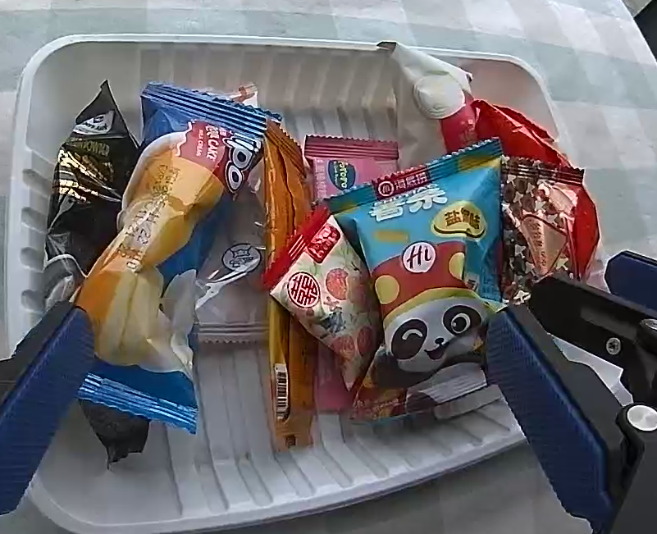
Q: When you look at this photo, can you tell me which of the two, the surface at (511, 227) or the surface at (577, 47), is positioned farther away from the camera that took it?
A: surface at (577, 47)
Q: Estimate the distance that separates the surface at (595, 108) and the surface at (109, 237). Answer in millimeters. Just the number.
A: 341
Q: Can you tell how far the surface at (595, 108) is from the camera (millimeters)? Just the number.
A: 333
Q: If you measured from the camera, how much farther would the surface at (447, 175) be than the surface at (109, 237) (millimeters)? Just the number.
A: 26
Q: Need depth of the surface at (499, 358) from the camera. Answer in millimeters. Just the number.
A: 112
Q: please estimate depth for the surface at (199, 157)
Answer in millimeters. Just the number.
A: 170
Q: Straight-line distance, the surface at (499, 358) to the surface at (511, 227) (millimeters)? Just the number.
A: 95
